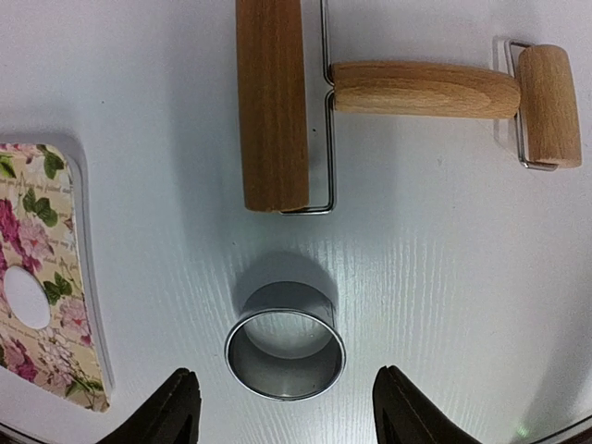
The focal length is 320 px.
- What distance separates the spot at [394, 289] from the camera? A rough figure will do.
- 0.17 metres
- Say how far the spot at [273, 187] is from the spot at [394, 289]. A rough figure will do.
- 0.09 metres
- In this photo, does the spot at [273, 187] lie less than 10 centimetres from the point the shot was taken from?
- no
